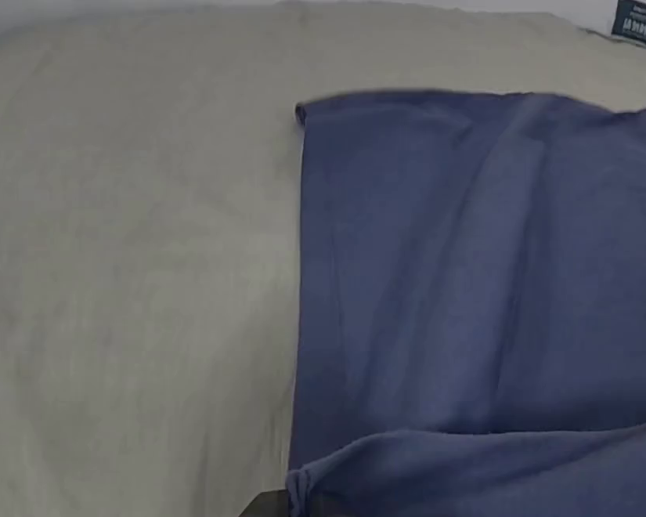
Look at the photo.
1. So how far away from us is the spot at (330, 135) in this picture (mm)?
342 mm
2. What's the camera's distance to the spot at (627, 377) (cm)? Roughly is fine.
19 cm
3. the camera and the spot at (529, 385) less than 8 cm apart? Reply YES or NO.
NO
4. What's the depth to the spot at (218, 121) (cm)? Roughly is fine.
39 cm
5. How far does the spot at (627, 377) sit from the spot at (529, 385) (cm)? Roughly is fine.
6 cm
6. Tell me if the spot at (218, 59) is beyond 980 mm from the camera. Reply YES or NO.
NO
